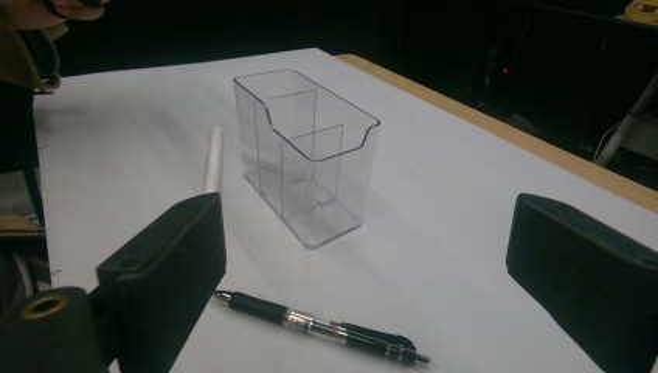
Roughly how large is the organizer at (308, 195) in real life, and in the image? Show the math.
Real span ≈ 14.9 cm
Opposite edges: (303, 77), (322, 242)
Apparent span = √((322 − 303)² + (242 − 77)²) = 166 px
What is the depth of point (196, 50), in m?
0.934
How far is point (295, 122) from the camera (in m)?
0.302
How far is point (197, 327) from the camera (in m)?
0.213
